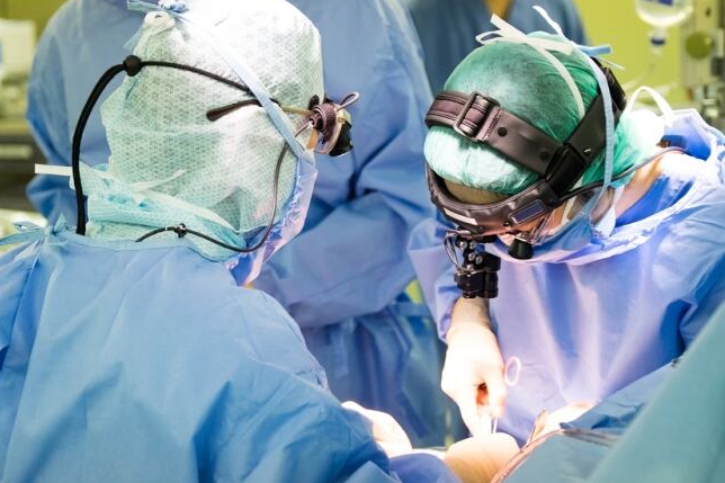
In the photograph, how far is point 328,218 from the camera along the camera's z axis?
1.90 m

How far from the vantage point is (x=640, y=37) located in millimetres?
4169

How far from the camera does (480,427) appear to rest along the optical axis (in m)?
1.60

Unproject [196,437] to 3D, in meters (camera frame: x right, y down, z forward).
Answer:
(-0.18, 0.21, 1.05)

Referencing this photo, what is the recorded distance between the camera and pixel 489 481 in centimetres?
134

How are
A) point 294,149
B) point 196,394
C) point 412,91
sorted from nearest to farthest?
point 196,394 < point 294,149 < point 412,91

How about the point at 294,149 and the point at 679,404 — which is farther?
the point at 294,149

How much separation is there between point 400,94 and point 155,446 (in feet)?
3.39

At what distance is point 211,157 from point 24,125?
9.61 ft

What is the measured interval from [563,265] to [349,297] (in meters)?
0.49

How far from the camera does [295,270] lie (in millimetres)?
1877

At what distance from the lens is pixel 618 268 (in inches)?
59.3

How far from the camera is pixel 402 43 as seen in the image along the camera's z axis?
194cm

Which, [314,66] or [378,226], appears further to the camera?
[378,226]

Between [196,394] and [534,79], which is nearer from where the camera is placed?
[196,394]

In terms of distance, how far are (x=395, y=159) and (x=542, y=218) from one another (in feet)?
2.00

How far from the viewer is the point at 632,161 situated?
144 centimetres

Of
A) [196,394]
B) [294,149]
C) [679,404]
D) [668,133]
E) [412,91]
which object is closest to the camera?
[679,404]

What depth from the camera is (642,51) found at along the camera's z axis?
13.7 ft

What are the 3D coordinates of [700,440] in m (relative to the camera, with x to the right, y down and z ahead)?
(0.22, 0.13, 0.66)

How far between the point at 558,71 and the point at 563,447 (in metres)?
0.63

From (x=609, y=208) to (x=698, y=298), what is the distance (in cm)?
18

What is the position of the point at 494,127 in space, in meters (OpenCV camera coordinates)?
(0.17, -0.15, 1.31)
